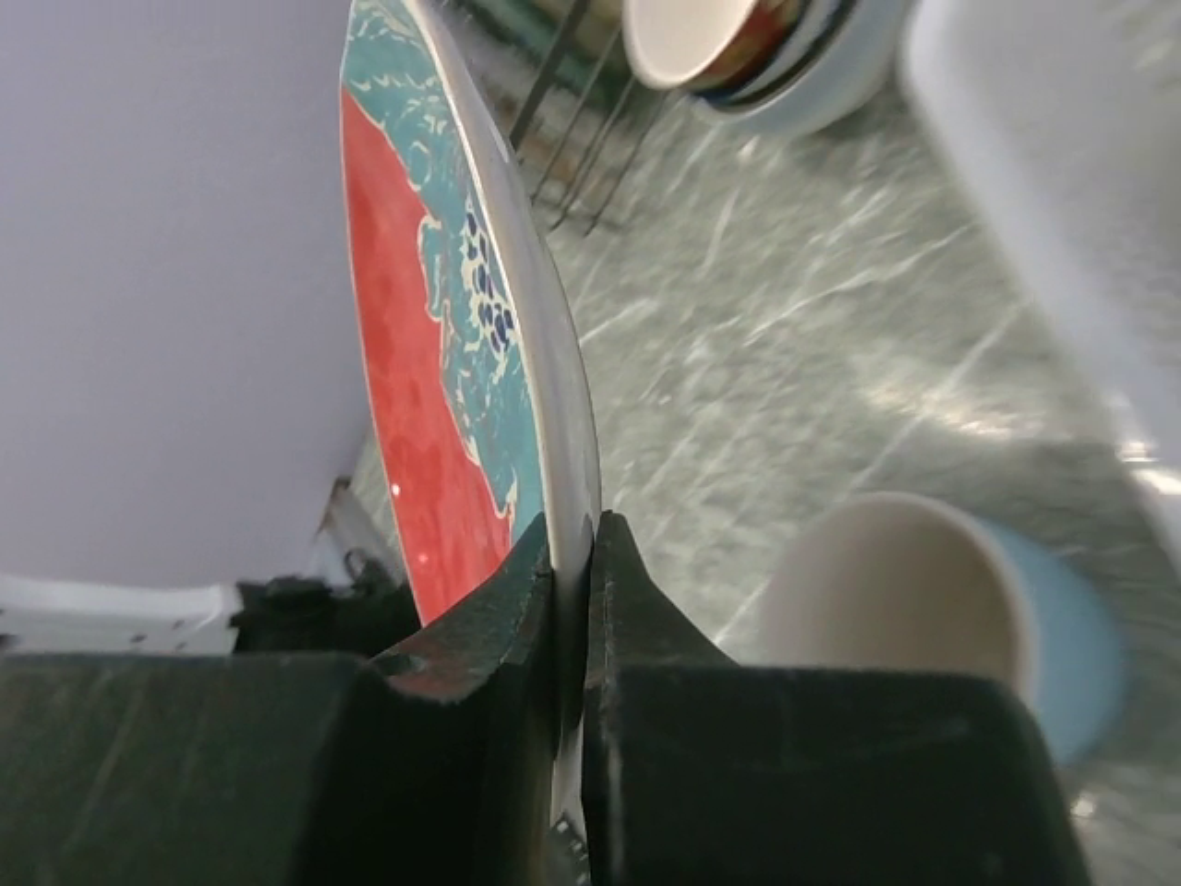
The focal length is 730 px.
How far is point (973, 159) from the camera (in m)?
0.203
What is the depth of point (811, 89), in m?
0.330
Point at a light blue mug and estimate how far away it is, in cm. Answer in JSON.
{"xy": [899, 582], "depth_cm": 24.1}
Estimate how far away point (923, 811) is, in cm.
3.0
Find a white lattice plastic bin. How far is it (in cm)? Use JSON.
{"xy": [1047, 100], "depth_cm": 22.7}
